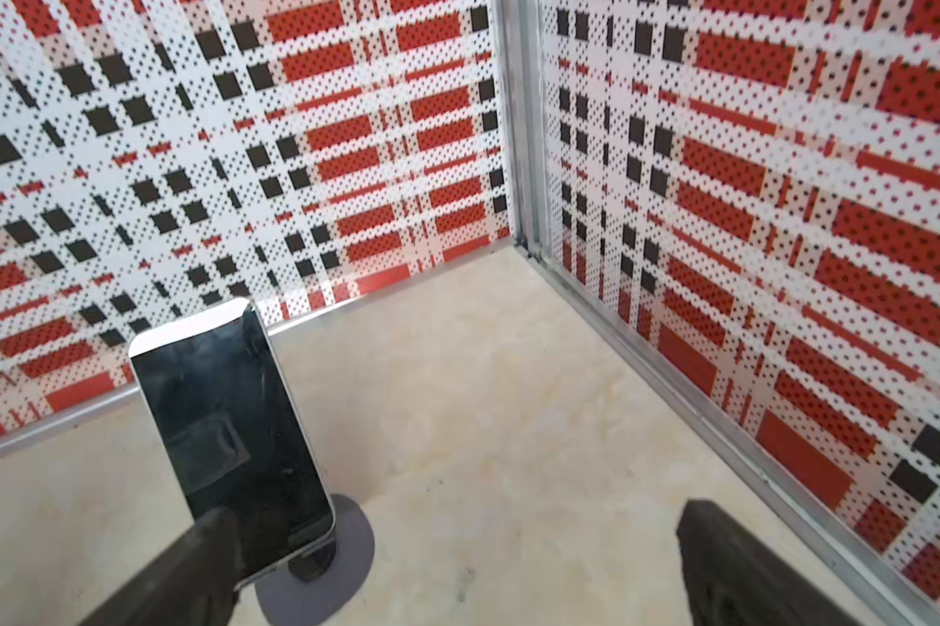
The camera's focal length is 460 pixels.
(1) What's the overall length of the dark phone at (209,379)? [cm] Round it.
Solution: 15 centimetres.
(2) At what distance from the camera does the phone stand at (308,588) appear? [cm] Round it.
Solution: The phone stand at (308,588) sits about 31 centimetres away.
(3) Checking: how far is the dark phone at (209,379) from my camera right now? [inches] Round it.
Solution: 11 inches, roughly.
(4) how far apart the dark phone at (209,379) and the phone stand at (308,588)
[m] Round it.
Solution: ~0.16 metres
